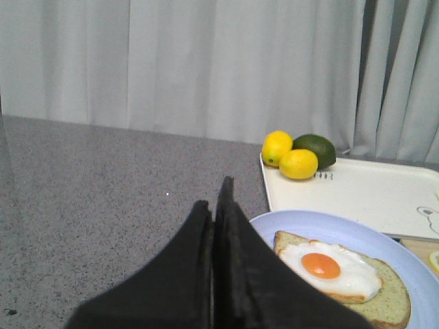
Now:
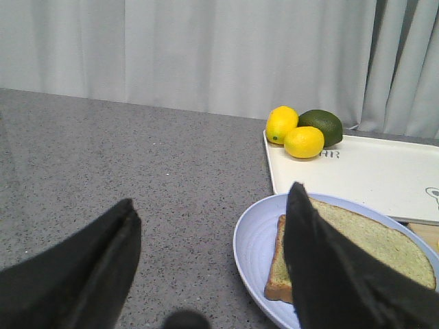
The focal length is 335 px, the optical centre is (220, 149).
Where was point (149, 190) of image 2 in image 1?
[149, 209]
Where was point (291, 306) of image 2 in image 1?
hidden
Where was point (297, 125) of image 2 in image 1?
[291, 148]
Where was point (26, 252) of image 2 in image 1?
[30, 266]
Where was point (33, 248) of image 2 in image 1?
[38, 262]
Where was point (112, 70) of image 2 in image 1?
[115, 98]
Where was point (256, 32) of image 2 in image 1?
[251, 62]
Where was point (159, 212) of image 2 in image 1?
[159, 229]
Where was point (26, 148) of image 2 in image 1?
[31, 170]
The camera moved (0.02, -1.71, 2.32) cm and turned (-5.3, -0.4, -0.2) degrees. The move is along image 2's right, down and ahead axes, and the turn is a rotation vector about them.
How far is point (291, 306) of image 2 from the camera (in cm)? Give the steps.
Same point in image 1: hidden, so can't triangulate
Depth ~ 32.2 cm
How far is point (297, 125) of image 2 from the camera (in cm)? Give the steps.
Same point in image 1: (291, 148)
Lens distortion: small
Corrected for the turn = (291, 148) rotated by (5.3, 0.4, 0.2) degrees = (294, 117)
Parallax in y = 117 - 125 = -8 px, too small to triangulate
Depth ~ 63.6 cm
